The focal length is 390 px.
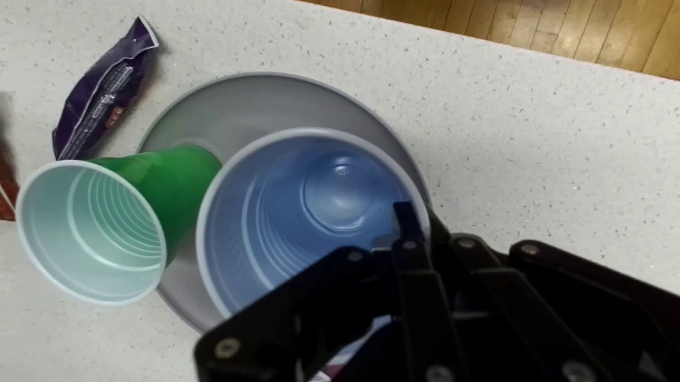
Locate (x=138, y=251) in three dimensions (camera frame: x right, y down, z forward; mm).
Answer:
(-148, 47, 279)

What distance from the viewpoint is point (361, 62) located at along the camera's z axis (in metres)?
0.288

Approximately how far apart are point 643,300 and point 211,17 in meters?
0.307

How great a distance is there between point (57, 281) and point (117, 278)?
3.1 cm

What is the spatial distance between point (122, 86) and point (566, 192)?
1.135ft

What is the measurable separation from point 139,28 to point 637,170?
38.9 centimetres

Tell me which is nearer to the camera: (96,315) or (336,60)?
(336,60)

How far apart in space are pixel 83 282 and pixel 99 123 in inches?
5.19

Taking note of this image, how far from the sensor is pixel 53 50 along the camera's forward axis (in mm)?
320

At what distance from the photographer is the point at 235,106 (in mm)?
306

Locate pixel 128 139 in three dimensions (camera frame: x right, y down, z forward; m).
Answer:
(-0.186, -0.041, 0.336)

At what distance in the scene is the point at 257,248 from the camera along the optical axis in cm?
19.5

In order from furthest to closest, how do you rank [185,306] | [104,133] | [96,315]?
[96,315] → [185,306] → [104,133]

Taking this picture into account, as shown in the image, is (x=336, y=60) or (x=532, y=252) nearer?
(x=532, y=252)

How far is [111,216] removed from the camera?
0.282 metres

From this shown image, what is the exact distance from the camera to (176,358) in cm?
40.8

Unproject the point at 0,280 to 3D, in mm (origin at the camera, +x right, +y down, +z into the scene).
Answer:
(-361, 99, 408)

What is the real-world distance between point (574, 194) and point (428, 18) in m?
0.896

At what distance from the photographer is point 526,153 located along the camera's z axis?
0.291 metres

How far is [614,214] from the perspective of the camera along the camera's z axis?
0.295 meters

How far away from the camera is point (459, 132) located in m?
0.294

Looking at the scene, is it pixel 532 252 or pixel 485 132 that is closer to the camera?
pixel 532 252

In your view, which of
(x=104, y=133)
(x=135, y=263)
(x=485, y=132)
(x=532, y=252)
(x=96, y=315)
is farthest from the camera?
(x=96, y=315)
